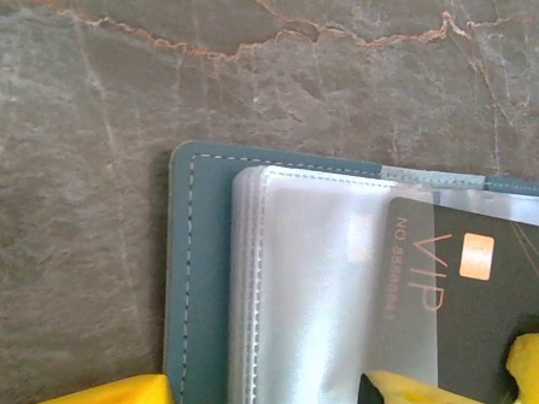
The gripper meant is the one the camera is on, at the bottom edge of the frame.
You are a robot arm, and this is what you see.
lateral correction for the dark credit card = 6.2 centimeters right
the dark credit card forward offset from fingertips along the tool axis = 3.5 centimeters
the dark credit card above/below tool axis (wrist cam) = 0.7 centimeters up
